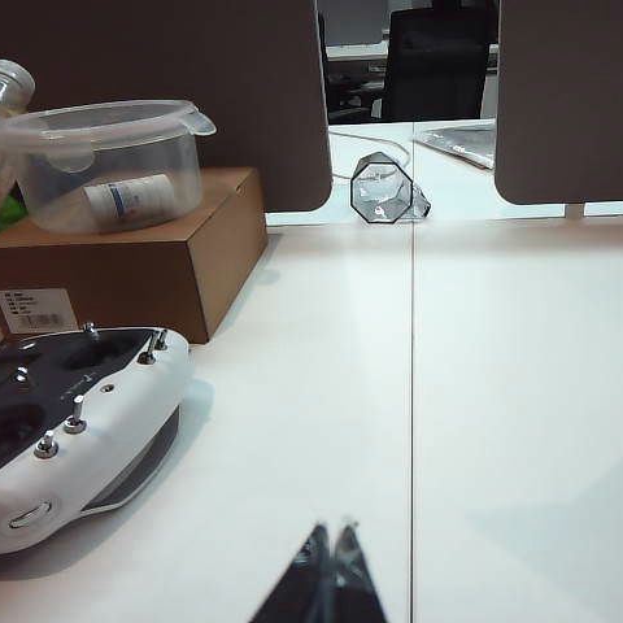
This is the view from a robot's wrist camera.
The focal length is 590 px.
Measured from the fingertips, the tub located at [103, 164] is 0.44 metres away.
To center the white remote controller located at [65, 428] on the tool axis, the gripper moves 0.15 metres to the left and 0.11 metres down.
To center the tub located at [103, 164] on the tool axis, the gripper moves 0.21 metres to the left and 0.04 metres down.
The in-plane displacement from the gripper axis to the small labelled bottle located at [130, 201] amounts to 0.20 metres to the left and 0.07 metres down.
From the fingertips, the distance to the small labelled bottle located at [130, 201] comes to 0.44 metres.
